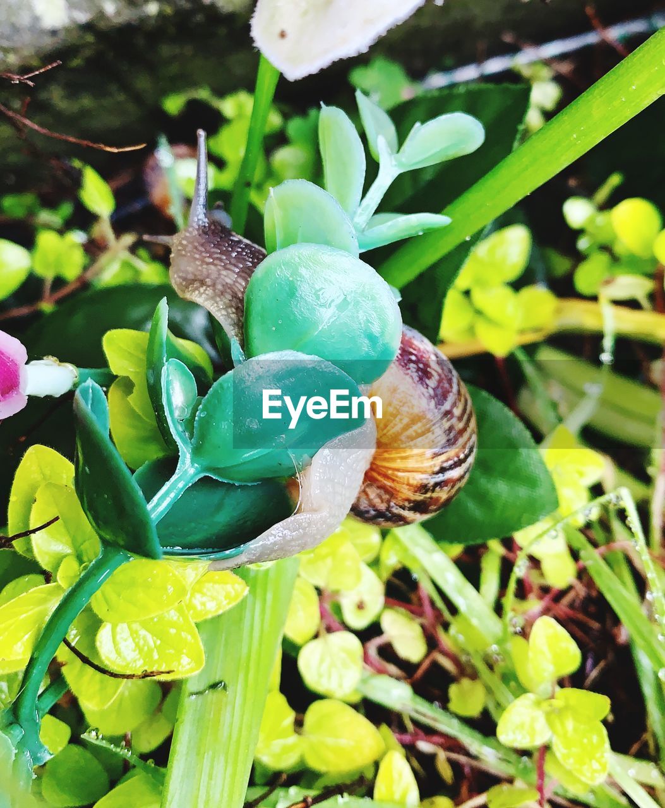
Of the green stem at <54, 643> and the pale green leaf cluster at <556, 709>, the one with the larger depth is the pale green leaf cluster.
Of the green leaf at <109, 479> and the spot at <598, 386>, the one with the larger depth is the spot at <598, 386>.
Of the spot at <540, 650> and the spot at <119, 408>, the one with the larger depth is the spot at <540, 650>.
